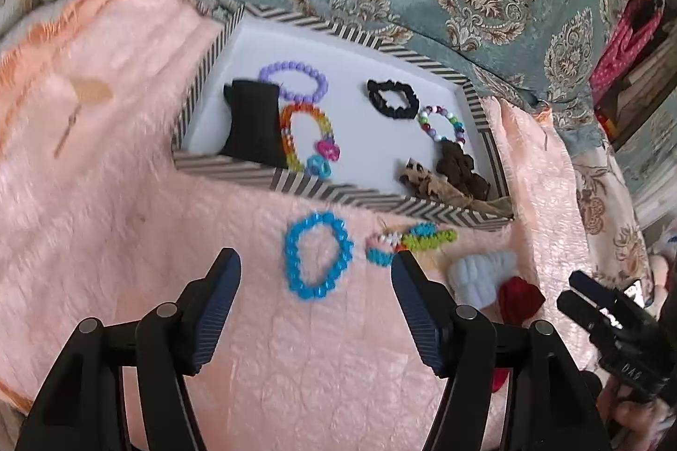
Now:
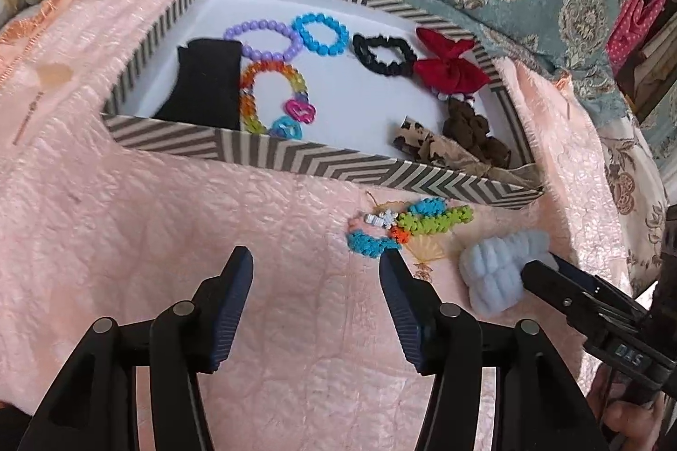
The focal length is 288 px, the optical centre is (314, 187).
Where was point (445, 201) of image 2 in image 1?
[436, 225]
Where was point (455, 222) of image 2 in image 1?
[443, 241]
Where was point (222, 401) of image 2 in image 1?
[277, 378]
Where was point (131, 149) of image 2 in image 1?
[191, 175]
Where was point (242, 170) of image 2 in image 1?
[287, 198]
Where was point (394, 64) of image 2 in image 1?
[400, 109]
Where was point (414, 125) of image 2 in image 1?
[416, 165]
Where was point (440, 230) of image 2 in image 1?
[432, 247]
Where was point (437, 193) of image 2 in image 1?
[430, 219]
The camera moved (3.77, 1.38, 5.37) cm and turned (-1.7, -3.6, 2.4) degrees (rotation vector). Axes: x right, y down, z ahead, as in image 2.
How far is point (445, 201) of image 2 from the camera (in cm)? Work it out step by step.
Same point in image 1: (436, 225)
Lens distortion: too large to triangulate
Depth ≈ 19.6 cm
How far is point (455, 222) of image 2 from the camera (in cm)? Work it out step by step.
Same point in image 1: (443, 241)
Lens distortion: too large to triangulate
Depth ≈ 18.7 cm
